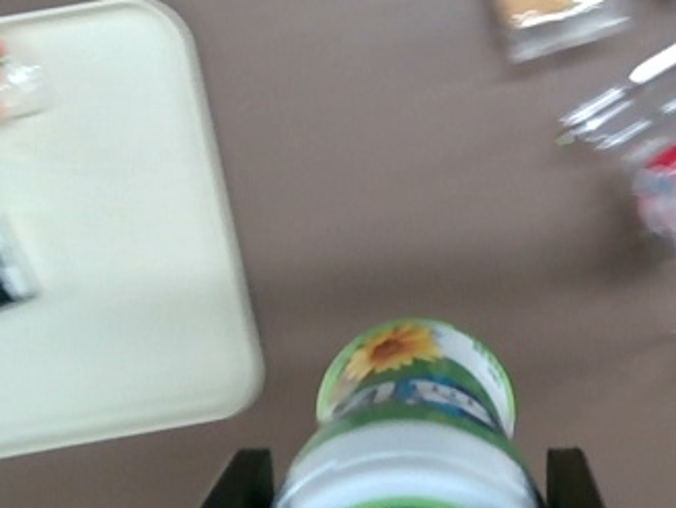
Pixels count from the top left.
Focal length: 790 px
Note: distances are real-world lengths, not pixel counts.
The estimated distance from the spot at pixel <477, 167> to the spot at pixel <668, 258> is 138 mm.
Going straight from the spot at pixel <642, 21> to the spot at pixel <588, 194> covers 112 mm.
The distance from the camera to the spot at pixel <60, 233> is 521 mm.
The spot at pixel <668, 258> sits 487 mm from the camera.
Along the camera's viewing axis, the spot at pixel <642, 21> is 457 mm out.
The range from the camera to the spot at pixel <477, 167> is 488 mm.
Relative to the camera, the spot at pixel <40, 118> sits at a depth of 507 mm.
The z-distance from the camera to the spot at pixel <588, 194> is 484 mm.
